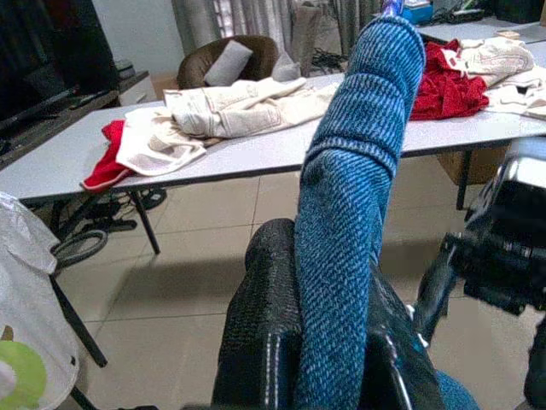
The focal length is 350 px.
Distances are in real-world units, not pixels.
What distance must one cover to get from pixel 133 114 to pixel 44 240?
1.166 ft

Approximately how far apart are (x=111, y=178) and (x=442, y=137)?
0.698m

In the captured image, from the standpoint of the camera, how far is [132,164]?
2.453 ft

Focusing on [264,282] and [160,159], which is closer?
[264,282]

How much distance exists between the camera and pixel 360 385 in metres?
0.056

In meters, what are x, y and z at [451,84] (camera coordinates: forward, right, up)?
(0.767, 0.399, 0.275)

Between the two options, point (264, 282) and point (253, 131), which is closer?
point (264, 282)

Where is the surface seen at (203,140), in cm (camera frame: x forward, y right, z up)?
(86.5, -17.6, 16.5)

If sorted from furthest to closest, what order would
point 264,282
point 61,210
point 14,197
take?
point 61,210 → point 14,197 → point 264,282

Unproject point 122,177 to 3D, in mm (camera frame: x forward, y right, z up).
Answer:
(747, -328, 64)

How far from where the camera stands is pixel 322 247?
6.5cm

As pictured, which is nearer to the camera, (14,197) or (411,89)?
(411,89)

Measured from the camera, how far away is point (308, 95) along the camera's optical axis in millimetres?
976

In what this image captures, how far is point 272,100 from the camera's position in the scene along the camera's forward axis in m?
0.995

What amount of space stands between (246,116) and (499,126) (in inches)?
21.88

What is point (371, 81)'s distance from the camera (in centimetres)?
8.1

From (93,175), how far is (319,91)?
0.613m

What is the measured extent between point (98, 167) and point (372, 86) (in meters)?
0.818

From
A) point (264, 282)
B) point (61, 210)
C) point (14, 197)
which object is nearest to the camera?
point (264, 282)

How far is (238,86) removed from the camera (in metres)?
1.012

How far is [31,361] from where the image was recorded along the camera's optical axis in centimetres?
78.8

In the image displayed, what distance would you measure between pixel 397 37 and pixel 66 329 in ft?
3.338

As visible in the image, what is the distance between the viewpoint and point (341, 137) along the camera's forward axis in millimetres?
76
